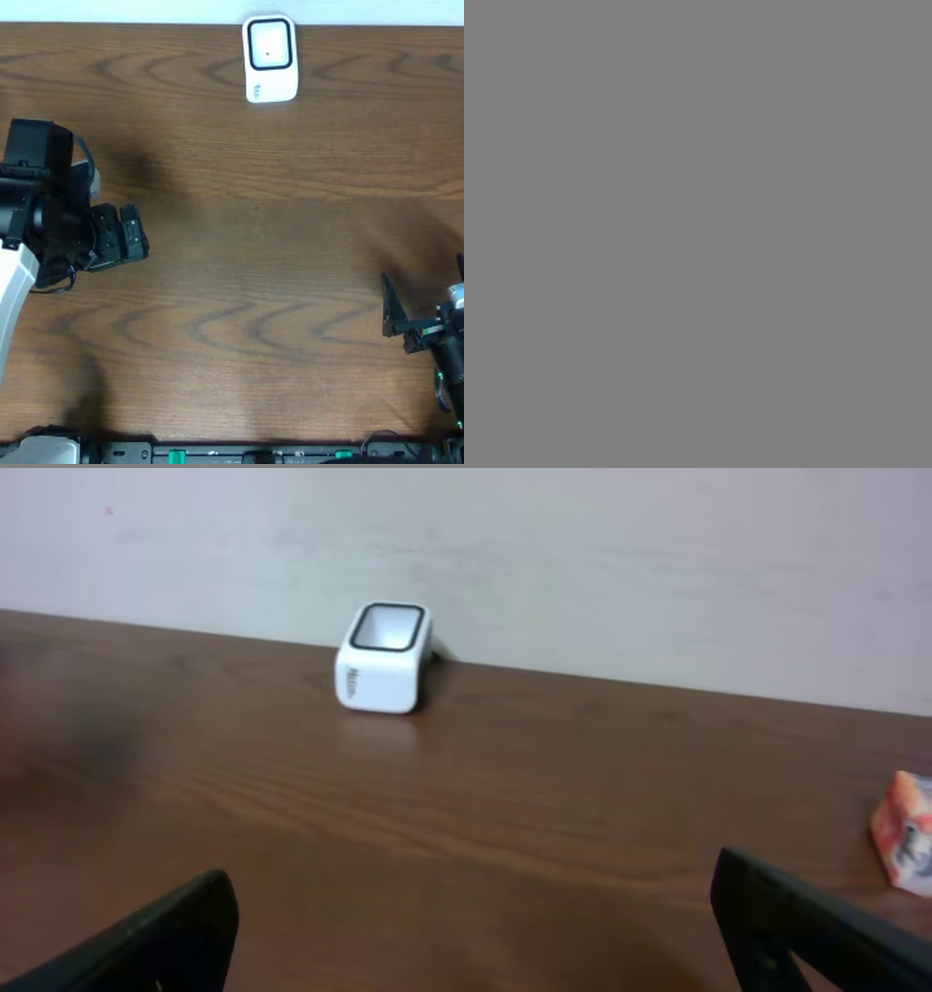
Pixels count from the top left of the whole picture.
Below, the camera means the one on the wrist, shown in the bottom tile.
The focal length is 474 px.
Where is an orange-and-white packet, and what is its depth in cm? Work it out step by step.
Position in the image: (906, 832)
Opposite edges: (900, 771), (900, 889)
Apparent size = 889 - 771 = 118 px
Actual size ≈ 8.3 cm
Distance = focal length × actual size / apparent size = 474 × 8.3 / 118 = 33.3 cm
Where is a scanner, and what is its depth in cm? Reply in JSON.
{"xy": [385, 657], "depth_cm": 47.6}
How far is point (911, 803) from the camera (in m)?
0.313
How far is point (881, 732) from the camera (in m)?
0.501
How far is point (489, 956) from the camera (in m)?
0.266
